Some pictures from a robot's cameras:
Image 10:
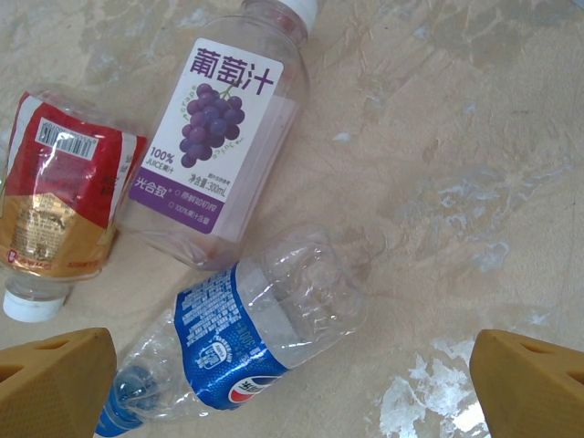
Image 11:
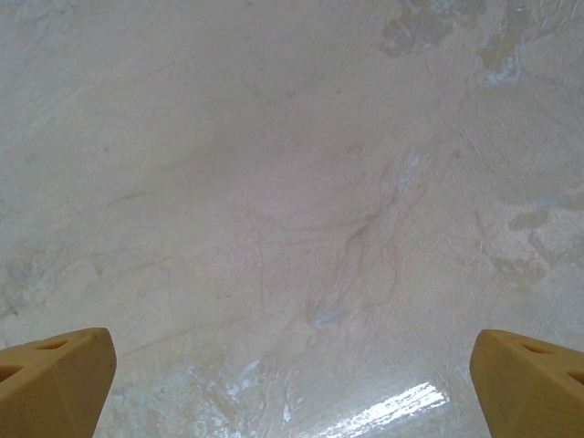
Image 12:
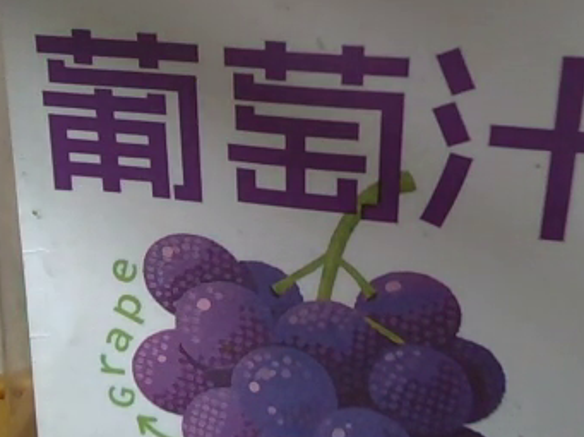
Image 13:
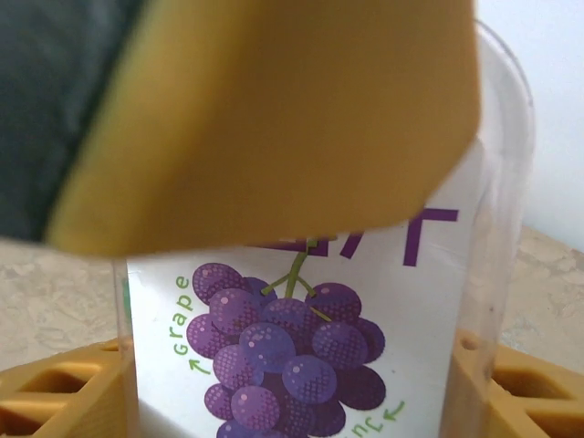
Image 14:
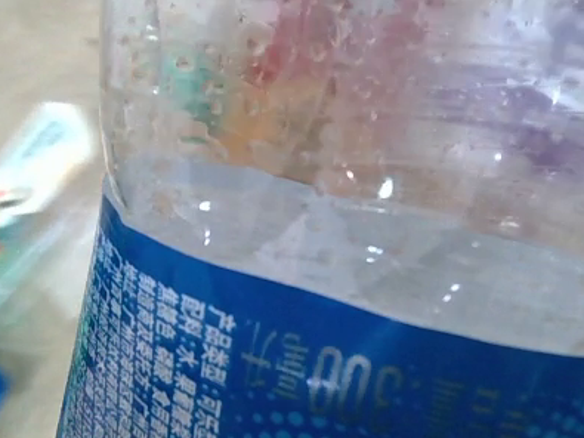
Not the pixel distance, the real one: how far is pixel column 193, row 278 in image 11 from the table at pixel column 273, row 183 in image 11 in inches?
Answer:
I get 3.0 inches.
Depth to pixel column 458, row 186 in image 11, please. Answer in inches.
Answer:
About 7.5 inches from the camera.
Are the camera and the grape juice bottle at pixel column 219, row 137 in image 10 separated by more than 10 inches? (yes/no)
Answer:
no
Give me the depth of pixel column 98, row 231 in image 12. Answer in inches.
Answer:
It's about 2.3 inches away.
